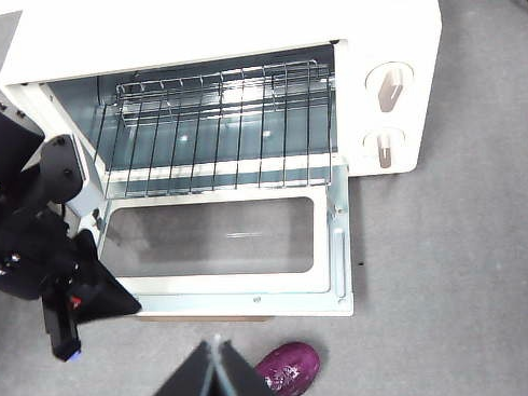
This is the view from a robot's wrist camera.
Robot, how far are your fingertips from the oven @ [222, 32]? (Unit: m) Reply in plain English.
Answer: 0.328m away.
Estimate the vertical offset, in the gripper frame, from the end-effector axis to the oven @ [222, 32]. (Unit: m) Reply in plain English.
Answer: Shift 0.098m up.
